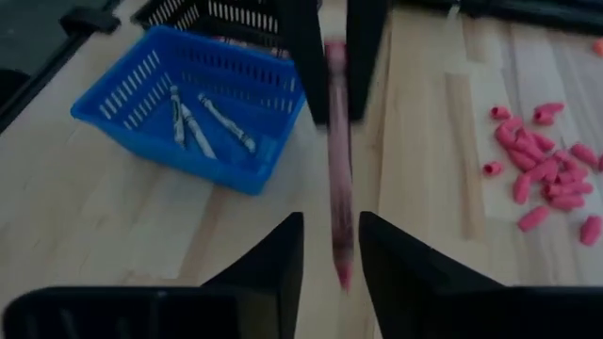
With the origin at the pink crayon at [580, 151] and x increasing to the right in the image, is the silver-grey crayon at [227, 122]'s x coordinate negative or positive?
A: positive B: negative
B: negative
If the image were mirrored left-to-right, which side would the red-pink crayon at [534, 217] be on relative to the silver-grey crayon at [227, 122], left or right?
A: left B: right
A: left
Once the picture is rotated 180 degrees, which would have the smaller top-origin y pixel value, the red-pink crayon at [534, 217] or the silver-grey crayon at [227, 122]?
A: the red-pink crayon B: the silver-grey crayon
A: the red-pink crayon
